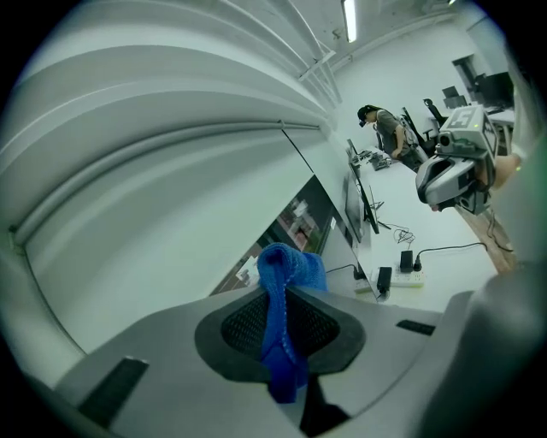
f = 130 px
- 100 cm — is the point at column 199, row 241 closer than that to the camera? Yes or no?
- yes
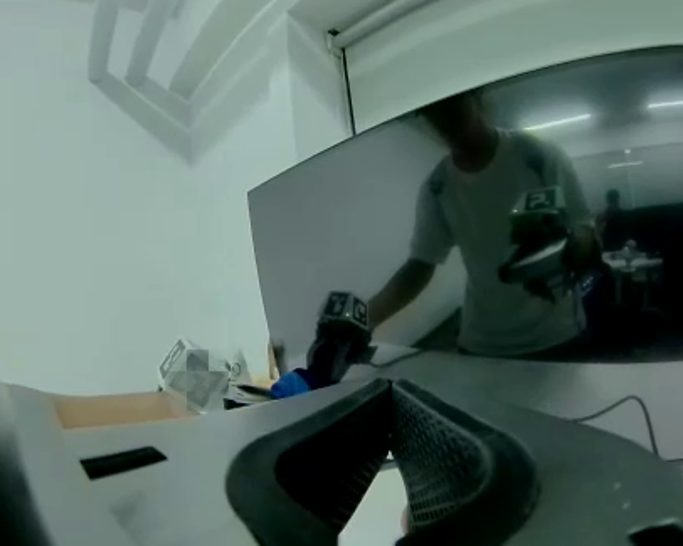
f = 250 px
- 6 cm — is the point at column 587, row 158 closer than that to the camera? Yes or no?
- no
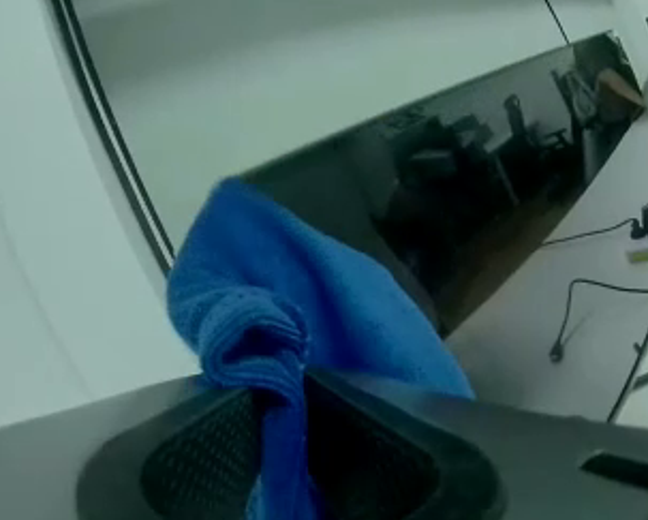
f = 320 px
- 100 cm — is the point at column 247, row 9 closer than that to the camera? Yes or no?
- yes
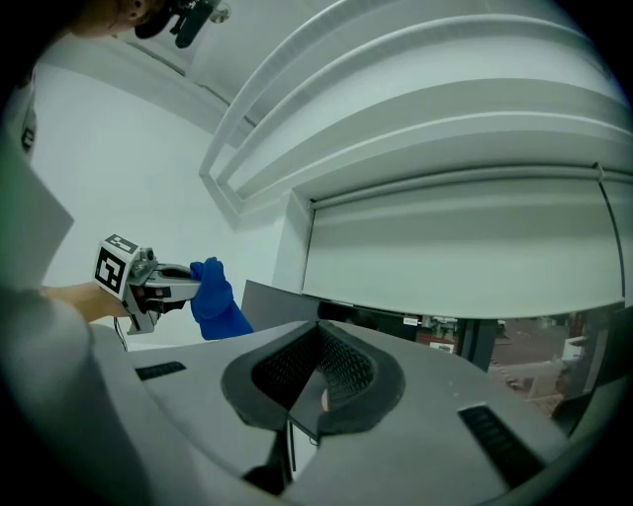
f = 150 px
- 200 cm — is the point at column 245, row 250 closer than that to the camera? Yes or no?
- yes
